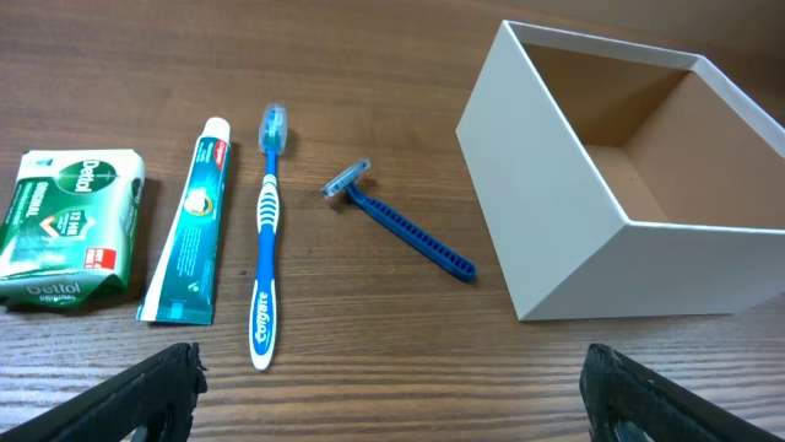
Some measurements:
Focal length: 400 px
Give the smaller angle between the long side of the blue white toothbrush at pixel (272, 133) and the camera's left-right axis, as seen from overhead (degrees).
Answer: ~81 degrees.
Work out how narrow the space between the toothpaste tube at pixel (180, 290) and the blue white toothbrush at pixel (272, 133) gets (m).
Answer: ~0.02 m.
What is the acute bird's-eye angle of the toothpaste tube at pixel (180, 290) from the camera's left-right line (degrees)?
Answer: ~82 degrees.
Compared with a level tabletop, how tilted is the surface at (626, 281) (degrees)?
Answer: ~89 degrees.
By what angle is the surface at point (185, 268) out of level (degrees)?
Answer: ~9 degrees.
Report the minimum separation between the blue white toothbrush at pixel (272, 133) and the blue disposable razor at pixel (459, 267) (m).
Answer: ~0.03 m.
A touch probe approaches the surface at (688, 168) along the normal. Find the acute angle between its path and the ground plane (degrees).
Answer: ~1 degree.
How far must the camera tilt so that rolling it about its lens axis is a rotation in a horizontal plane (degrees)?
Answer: ~40 degrees.
